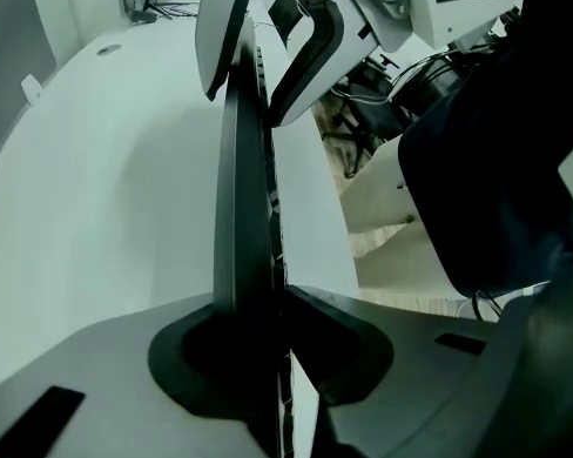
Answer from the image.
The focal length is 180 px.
The camera is separated from the surface at (179, 87) by 20.9 cm.
The camera is separated from the surface at (297, 256) by 20.7 cm.
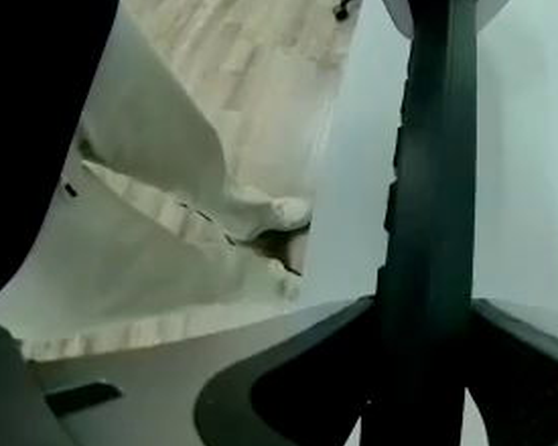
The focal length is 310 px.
The camera is separated from the keyboard located at (437, 175) by 8.7 cm.
The camera is separated from the surface at (382, 80) by 22.6 cm.
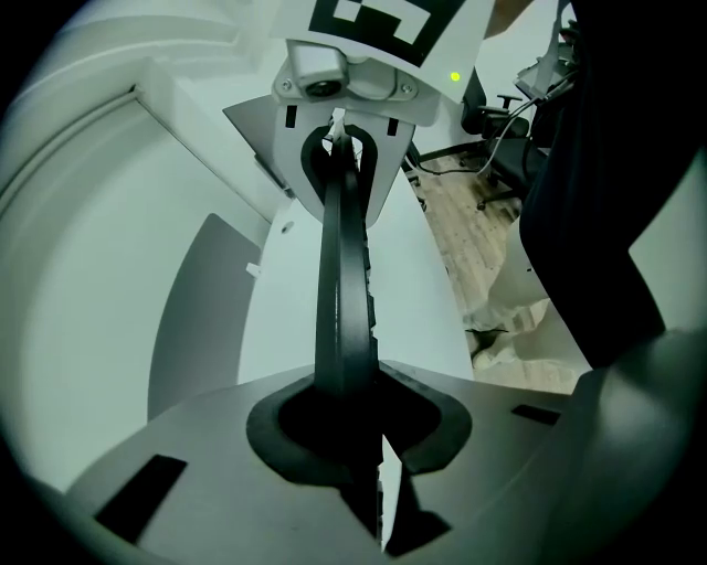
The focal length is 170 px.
The camera is separated from the keyboard located at (343, 276) by 9.7 cm.
The camera is separated from the surface at (214, 319) by 41.0 cm.
